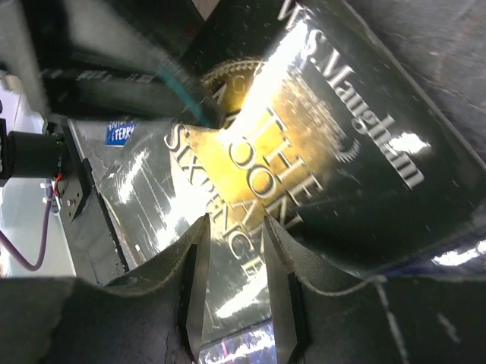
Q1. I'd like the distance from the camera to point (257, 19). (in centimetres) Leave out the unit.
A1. 14.0

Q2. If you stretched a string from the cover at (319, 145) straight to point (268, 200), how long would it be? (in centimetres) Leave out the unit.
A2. 3.8

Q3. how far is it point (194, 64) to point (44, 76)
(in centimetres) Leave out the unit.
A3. 7.6

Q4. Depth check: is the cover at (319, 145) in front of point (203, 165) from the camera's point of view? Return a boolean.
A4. true

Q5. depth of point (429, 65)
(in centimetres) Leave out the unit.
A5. 12.7

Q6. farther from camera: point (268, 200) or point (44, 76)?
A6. point (268, 200)

